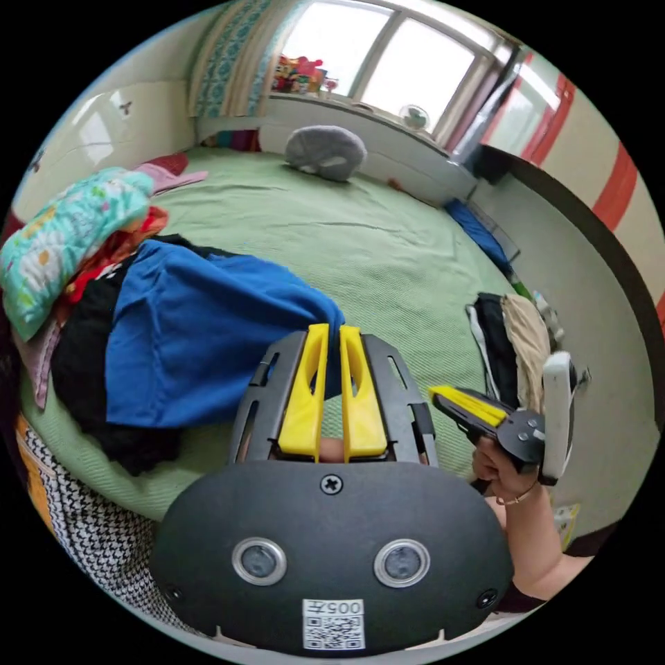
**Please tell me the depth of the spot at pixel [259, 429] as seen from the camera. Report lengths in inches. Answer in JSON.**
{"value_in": 2.6}

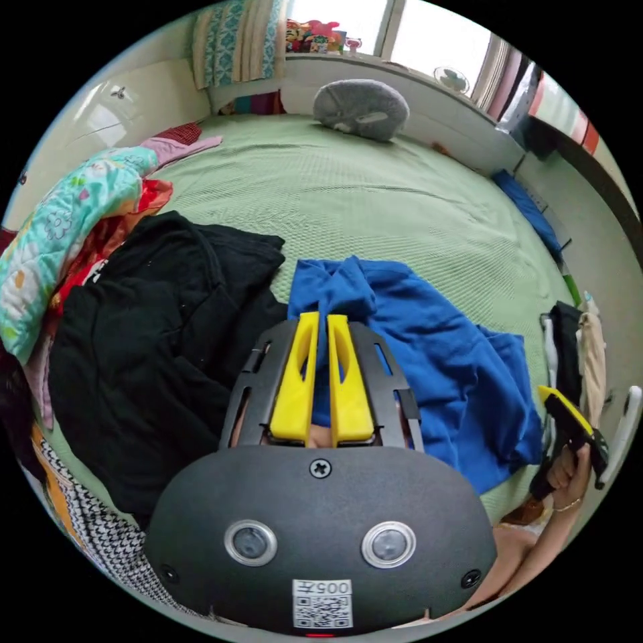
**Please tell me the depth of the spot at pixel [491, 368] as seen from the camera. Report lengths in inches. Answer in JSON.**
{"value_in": 7.2}

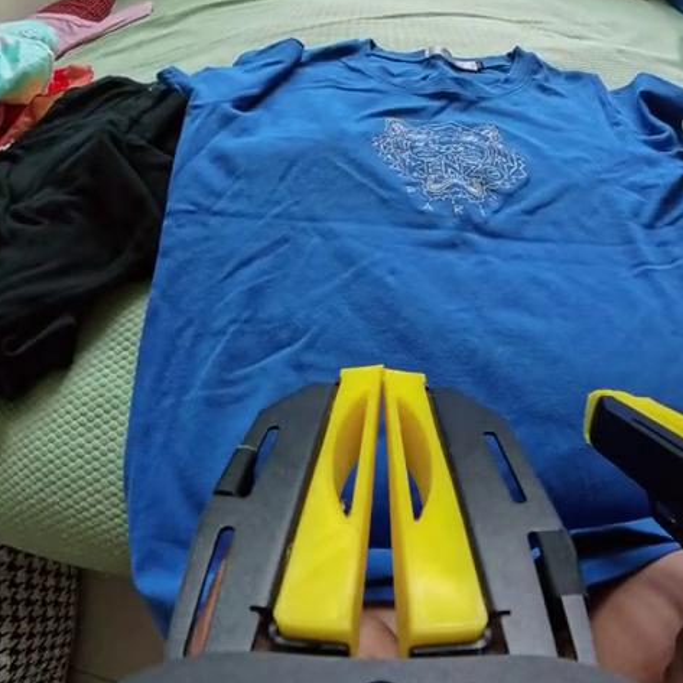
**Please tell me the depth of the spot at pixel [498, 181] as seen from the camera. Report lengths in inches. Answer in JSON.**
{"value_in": 13.8}

